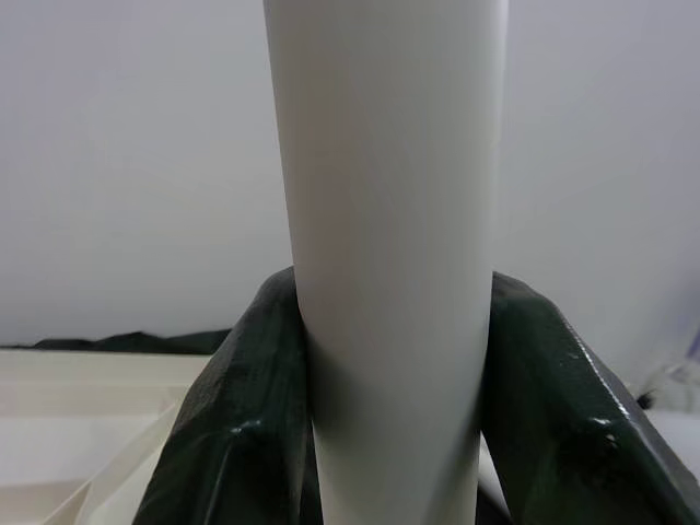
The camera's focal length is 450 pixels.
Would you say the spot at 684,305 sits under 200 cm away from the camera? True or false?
True
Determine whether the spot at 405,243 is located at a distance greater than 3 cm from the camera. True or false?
True
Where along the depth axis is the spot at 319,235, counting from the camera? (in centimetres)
About 6.4 cm
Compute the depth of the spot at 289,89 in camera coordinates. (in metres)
About 0.063 m
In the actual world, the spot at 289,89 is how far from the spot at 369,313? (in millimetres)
About 34 mm
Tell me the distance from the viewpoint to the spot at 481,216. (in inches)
About 2.6 in
